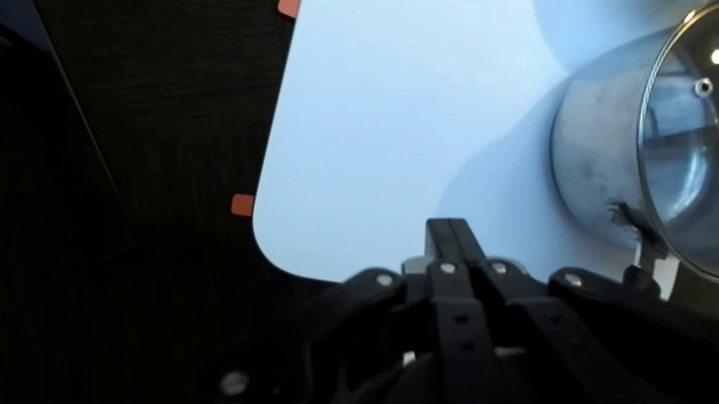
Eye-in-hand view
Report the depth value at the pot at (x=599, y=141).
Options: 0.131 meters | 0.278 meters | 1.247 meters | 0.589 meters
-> 0.278 meters
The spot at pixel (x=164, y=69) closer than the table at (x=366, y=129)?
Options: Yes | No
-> No
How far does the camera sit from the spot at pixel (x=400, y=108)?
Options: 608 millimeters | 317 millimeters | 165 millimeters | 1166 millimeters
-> 317 millimeters
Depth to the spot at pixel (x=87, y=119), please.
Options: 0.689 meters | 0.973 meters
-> 0.973 meters
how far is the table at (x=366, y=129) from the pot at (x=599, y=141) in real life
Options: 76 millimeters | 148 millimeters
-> 148 millimeters
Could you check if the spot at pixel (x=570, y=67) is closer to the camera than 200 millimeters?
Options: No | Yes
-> No
